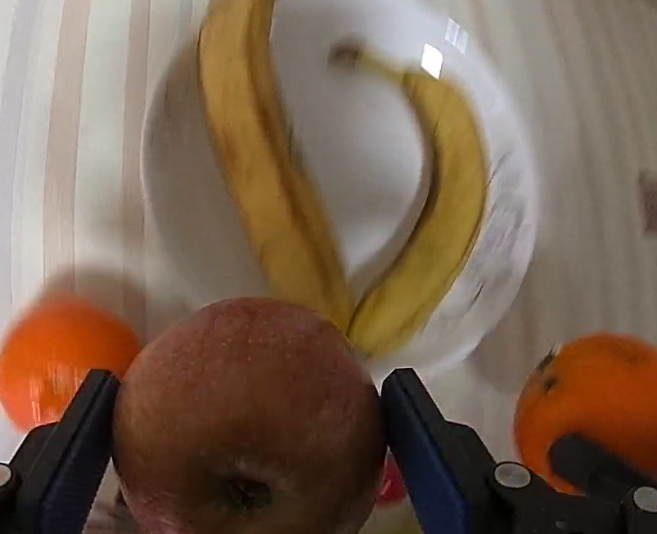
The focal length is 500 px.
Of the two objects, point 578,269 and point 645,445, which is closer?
point 645,445

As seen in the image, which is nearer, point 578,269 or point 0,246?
point 0,246

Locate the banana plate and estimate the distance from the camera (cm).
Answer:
[181, 114], 23.4 cm

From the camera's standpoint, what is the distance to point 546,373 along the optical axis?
0.660 feet

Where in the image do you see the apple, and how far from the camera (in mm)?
[249, 437], 84 mm

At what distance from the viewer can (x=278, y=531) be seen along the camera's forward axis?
3.45 inches

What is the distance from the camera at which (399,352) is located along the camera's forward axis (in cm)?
25.4

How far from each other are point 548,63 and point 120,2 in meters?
0.298

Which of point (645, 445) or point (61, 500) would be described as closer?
point (61, 500)

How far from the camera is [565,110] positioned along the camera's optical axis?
1.085 ft

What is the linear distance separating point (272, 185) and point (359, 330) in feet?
0.266

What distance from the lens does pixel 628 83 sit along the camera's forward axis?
36.9 centimetres

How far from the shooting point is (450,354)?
252 mm

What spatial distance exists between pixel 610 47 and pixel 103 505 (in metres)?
0.503

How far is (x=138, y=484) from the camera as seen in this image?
8.5cm

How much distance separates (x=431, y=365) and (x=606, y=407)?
0.097m

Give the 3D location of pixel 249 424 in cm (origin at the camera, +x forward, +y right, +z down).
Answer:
(8.5, -1.3, 2.8)

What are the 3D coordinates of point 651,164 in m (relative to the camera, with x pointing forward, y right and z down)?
(0.367, 0.287, -0.083)

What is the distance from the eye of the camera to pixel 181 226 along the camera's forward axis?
232mm
